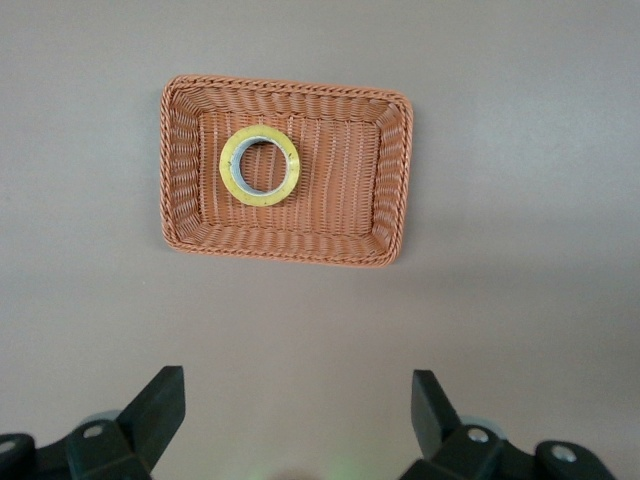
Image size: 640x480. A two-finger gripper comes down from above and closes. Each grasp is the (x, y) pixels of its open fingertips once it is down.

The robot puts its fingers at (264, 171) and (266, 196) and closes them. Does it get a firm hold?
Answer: No

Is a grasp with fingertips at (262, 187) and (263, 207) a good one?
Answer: Yes

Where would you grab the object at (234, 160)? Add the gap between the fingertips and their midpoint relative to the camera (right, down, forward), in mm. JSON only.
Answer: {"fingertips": [[256, 211], [260, 183]], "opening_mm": 41, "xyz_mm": [-97, -70, 577]}

